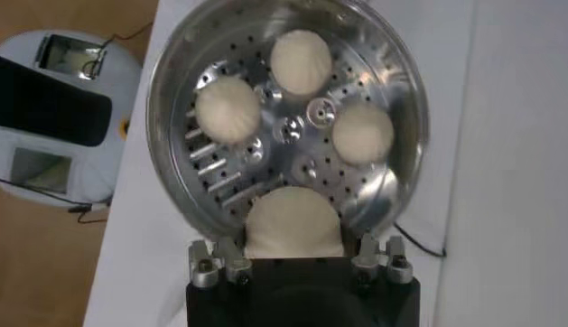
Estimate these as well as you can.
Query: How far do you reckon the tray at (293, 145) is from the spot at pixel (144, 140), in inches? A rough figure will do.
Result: approx 11 inches
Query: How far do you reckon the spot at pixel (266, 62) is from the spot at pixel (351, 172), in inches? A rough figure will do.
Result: approx 7 inches
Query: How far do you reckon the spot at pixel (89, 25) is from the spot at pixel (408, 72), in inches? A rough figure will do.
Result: approx 54 inches
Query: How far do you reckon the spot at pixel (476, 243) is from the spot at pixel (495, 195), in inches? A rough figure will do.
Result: approx 4 inches
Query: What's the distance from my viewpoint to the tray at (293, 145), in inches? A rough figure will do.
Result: That's 15 inches.
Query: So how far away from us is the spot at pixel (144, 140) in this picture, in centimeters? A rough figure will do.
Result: 50 centimeters.
